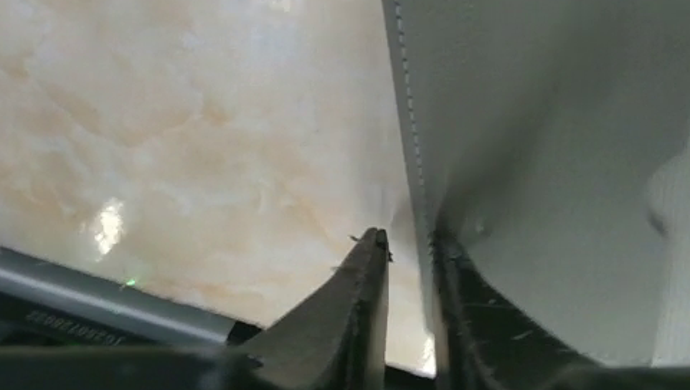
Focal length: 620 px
Q1. the depth at point (10, 327), in cm?
A1. 22

Q2. Does the gap between the lens and point (651, 384) exceed 7 cm?
A2. No.

Q3. distance from camera to point (79, 69), in cm?
A3. 16

